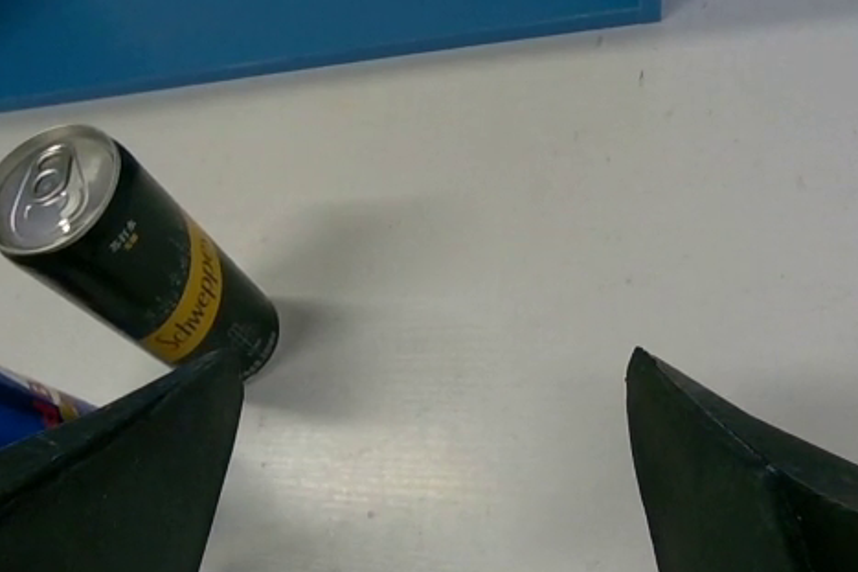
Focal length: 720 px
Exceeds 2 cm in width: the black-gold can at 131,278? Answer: Yes.
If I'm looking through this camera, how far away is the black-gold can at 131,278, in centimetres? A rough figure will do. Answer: Roughly 26 cm from the viewpoint.
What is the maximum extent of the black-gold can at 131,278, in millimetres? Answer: It's about 147 mm long.
